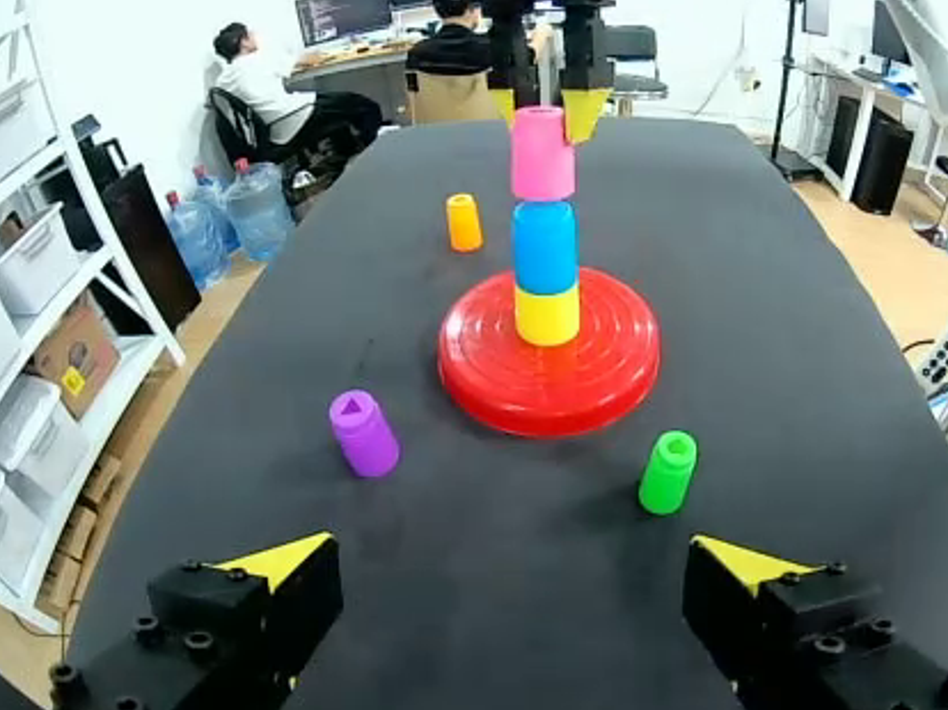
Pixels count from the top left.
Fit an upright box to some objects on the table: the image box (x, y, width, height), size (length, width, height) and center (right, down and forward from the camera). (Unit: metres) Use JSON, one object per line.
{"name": "green plastic cup", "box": [639, 431, 59, 84], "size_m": [0.027, 0.024, 0.051], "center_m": [0.108, 0.071, 0.251]}
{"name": "purple plastic cup", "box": [330, 389, 71, 90], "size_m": [0.036, 0.031, 0.049], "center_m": [-0.069, 0.054, 0.305]}

